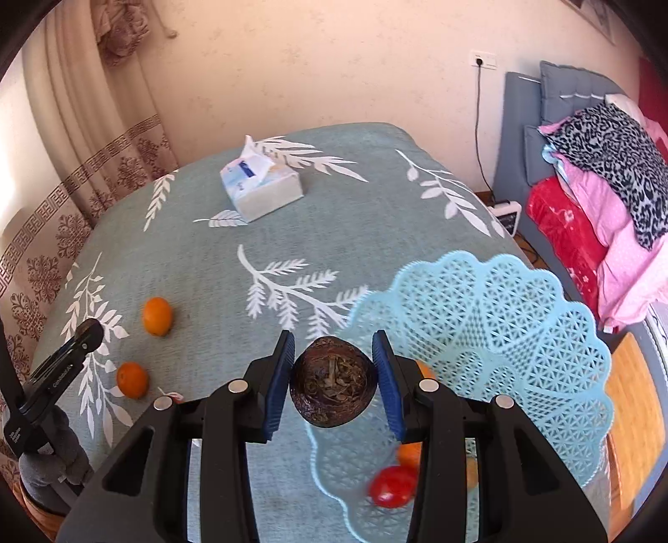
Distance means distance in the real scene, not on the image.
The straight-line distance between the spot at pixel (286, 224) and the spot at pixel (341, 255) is 90 mm.
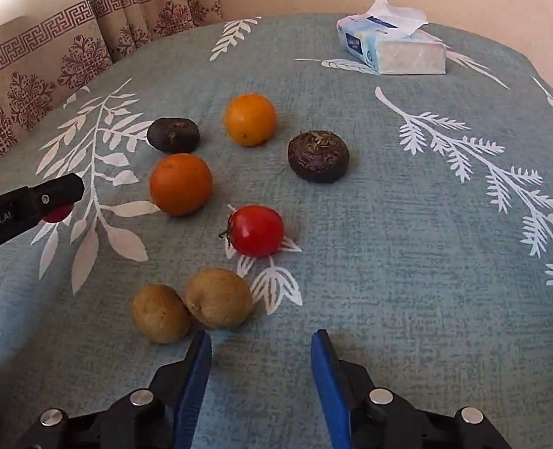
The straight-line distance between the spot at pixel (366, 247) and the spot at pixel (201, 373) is 100 mm.
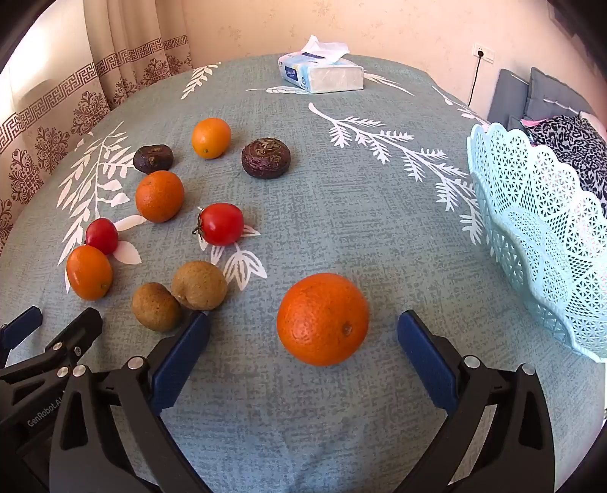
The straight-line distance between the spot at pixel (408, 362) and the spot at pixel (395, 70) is 535 mm.
